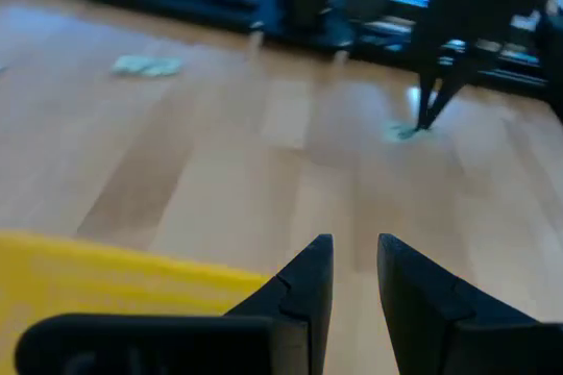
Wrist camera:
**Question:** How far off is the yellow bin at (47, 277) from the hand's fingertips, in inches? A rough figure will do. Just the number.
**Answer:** 6

